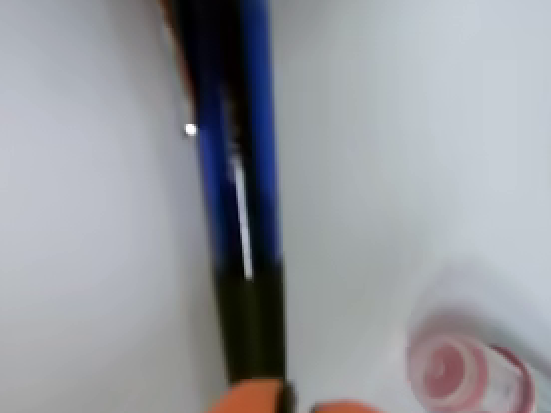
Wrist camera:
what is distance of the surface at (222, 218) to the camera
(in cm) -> 9 centimeters
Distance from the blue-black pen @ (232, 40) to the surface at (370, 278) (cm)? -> 6 centimeters
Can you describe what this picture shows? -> A blurry blue and black pen is on a pale surface above orange gripper tips, with a small pinkish, partly clear round object at the lower right.
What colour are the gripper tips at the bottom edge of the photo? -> Orange
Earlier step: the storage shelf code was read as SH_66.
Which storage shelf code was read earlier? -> The storage shelf code was SH_66.
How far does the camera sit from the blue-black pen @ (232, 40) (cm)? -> 8 centimeters
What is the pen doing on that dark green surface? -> The surface is whitish, not dark green.
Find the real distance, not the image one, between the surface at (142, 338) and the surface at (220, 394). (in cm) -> 2 centimeters
